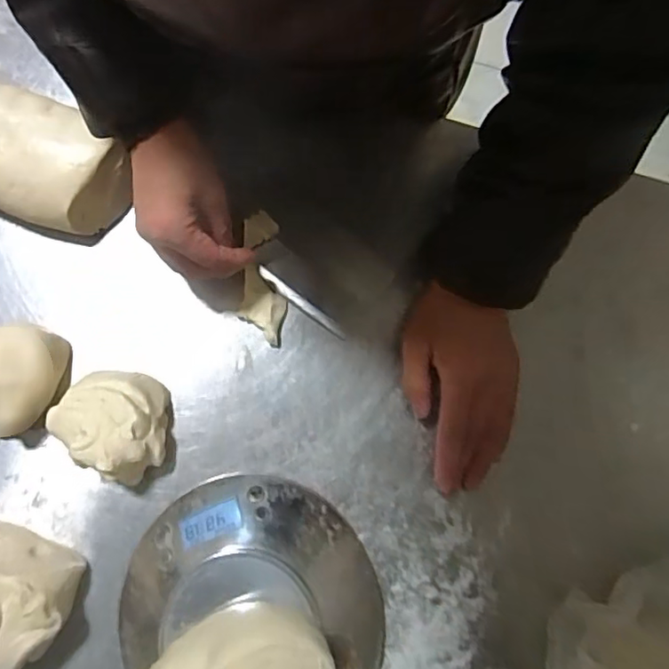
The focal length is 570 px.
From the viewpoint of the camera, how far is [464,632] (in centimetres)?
49.2

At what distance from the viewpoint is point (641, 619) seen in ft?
1.48

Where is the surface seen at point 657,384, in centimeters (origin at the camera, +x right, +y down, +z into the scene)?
(25.4, 3.2, 51.2)

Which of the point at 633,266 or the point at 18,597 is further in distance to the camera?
the point at 633,266

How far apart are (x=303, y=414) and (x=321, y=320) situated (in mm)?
80

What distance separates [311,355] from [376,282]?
88 mm

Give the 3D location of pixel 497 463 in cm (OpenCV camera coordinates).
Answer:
(12.4, 9.5, 50.1)

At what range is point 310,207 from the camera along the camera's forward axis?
0.50 m

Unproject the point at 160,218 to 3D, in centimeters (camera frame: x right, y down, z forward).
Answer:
(-12.4, -8.4, 38.7)

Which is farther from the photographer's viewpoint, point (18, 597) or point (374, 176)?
point (374, 176)

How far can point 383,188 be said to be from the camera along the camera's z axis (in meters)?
0.52

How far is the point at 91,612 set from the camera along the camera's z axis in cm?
46.9

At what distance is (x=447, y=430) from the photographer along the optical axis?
0.47 meters

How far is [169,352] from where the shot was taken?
508 millimetres

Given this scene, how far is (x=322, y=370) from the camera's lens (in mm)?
506

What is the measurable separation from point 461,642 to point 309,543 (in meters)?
0.14

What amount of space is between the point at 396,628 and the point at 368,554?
52 mm

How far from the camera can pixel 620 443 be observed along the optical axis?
0.51 m

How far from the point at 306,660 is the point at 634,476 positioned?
288 millimetres

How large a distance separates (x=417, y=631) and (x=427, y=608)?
1.8cm
